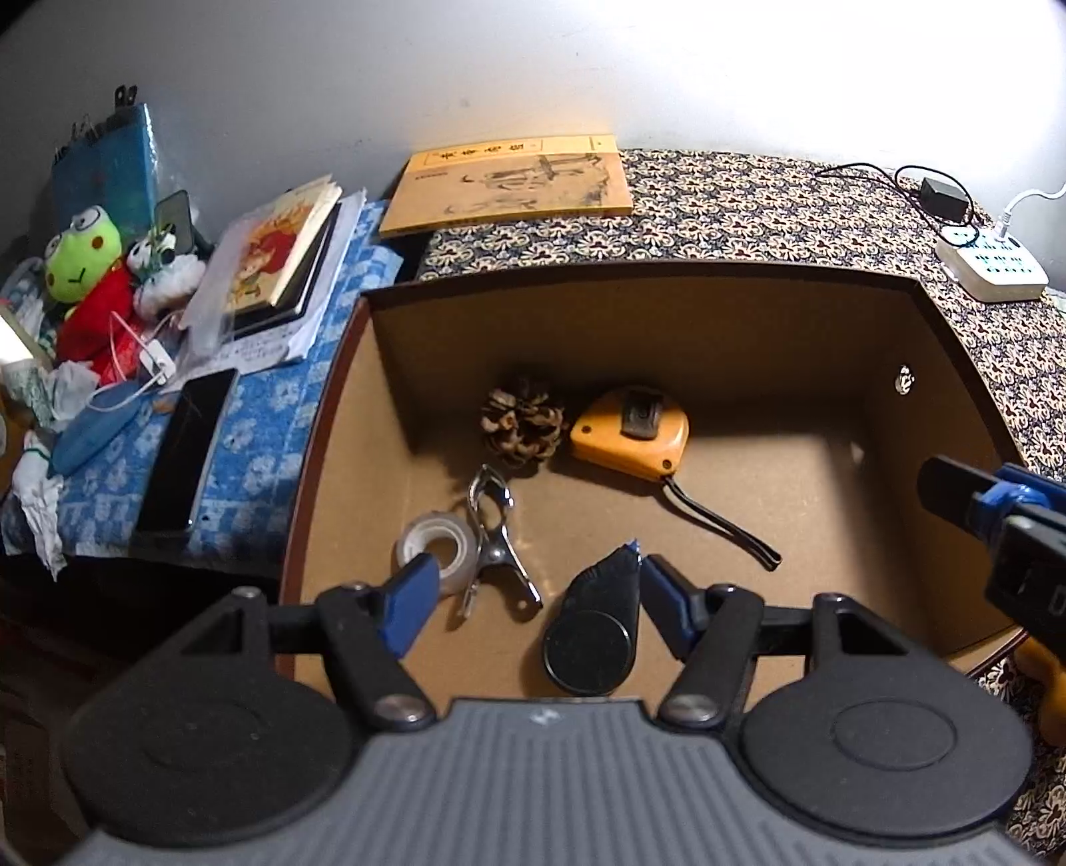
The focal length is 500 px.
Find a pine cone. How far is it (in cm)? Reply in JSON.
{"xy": [524, 425], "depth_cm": 27.5}
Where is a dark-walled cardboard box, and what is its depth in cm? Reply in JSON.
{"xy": [783, 362], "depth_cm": 27.6}
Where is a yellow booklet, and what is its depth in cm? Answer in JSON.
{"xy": [275, 248], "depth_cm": 43.6}
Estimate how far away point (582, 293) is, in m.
0.238
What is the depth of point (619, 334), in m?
0.261
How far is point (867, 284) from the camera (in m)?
0.224
